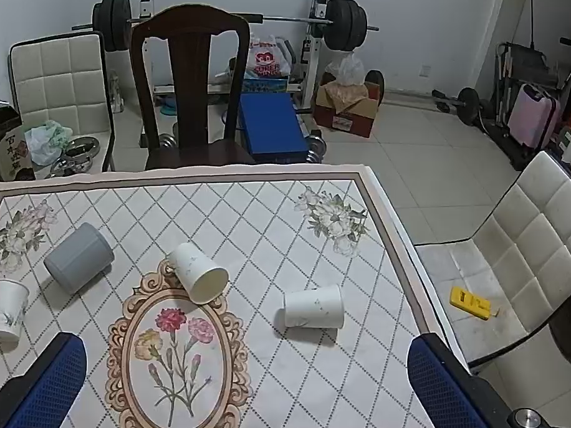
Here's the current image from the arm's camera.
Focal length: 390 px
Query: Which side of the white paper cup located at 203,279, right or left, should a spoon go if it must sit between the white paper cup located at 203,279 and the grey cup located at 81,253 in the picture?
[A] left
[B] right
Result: A
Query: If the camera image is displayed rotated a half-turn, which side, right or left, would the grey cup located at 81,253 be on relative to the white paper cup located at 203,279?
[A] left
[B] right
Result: B
